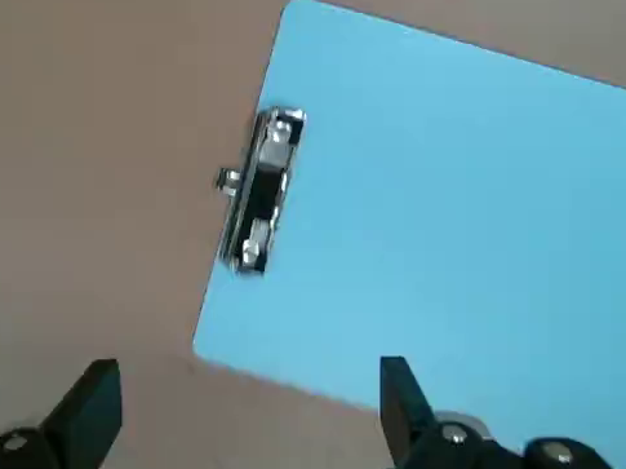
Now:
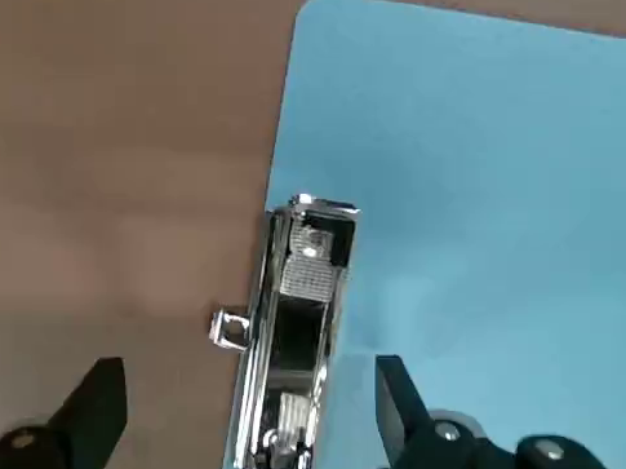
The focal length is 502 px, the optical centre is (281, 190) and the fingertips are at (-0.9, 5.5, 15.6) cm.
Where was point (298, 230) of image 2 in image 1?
[273, 123]
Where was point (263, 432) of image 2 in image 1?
[241, 239]
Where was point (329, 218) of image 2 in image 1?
[290, 117]
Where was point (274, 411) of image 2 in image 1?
[245, 234]
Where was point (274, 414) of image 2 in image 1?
[247, 231]
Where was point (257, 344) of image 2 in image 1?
[243, 187]
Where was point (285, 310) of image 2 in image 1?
[260, 172]
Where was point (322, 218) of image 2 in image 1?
[286, 116]
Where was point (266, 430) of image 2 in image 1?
[242, 240]
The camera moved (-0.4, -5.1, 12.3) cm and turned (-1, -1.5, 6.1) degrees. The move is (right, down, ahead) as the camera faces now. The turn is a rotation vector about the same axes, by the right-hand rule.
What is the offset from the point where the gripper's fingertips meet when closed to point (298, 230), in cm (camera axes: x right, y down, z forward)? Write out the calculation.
Match in image 1: (273, 123)
Lens distortion: small
Corrected for the turn = (273, 123) rotated by (1, 1.5, -6.1) degrees = (279, 115)
Shift in y = 115 - 230 = -115 px
Pixels from centre = 115 - 190 = -75 px
Depth = (focal length * move down - pixels from centre * move ahead) / shift = (502 * (-5.1) - (-75) * 12.3) / (-115) = (-2560.2 - (-922.5)) / (-115) = -1637.7 / (-115) = 14.2 cm
Right of the camera = (x - centre x) * depth / focal length = (298 - 281) * 14.2 / 502 = 0.5 cm
Down from the camera = (y - centre y) * depth / focal length = (230 - 190) * 14.2 / 502 = 1.1 cm
Offset = (right, down, depth) - fingertips = (0.5, 1.1, 14.2) - (-0.9, 5.5, 15.6) = (1.4, -4.4, -1.4) cm
Is that point where the fingertips would close? no
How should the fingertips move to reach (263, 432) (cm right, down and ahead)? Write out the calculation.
Match in image 1: (241, 239)
Lens distortion: small
Corrected for the turn = (241, 239) rotated by (1, 1.5, -6.1) degrees = (259, 233)
Shift in y = 233 - 432 = -199 px
Pixels from centre = 233 - 190 = 43 px
Depth = (focal length * move down - pixels from centre * move ahead) / shift = (502 * (-5.1) - 43 * 12.3) / (-199) = (-2560.2 - 528.9) / (-199) = -3089.1 / (-199) = 15.5 cm
Right of the camera = (x - centre x) * depth / focal length = (263 - 281) * 15.5 / 502 = -0.6 cm
Down from the camera = (y - centre y) * depth / focal length = (432 - 190) * 15.5 / 502 = 7.5 cm
Offset = (right, down, depth) - fingertips = (-0.6, 7.5, 15.5) - (-0.9, 5.5, 15.6) = (0.3, 2.0, -0.1) cm
Is that point where the fingertips would close? no
